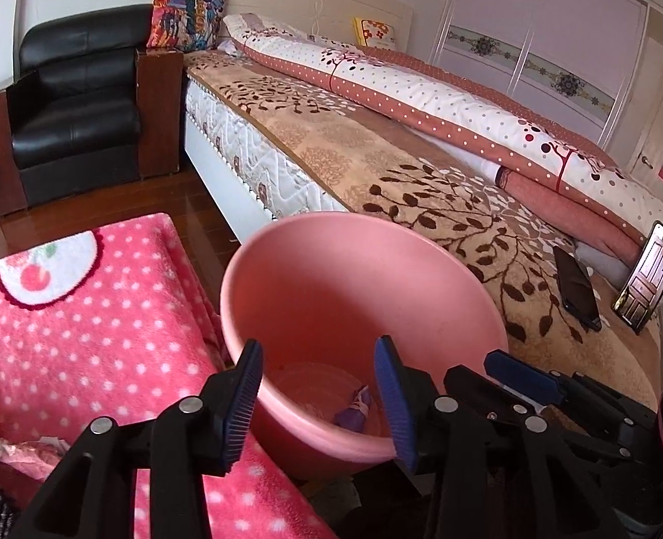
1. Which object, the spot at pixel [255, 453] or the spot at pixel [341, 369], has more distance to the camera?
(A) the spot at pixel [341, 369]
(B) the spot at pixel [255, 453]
(A) the spot at pixel [341, 369]
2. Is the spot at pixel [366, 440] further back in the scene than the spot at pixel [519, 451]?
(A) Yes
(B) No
(A) Yes
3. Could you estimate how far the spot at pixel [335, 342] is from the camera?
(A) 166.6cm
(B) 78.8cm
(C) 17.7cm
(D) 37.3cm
(D) 37.3cm
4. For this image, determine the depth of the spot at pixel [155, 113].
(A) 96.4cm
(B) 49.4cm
(A) 96.4cm
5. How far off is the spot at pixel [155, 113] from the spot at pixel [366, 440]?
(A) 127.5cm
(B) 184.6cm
(A) 127.5cm
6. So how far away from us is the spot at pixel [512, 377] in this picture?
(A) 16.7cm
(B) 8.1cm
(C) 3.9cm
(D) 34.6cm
(A) 16.7cm
